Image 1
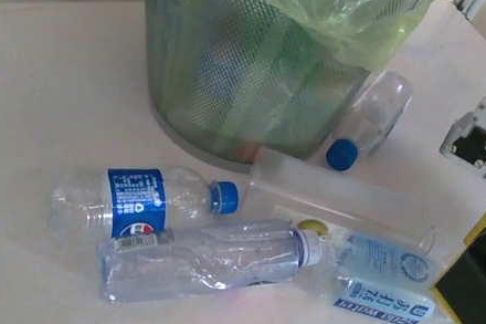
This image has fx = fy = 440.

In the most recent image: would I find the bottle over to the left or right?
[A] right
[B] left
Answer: [B]
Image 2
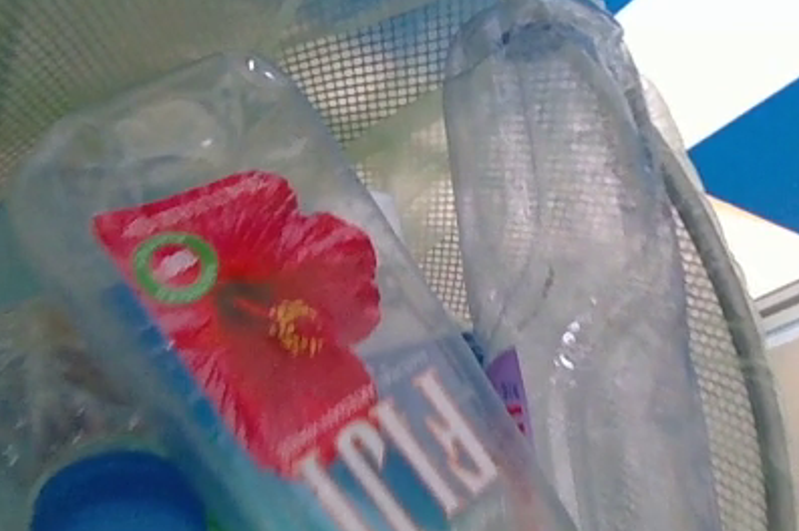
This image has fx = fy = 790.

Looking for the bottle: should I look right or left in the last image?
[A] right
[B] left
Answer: [A]
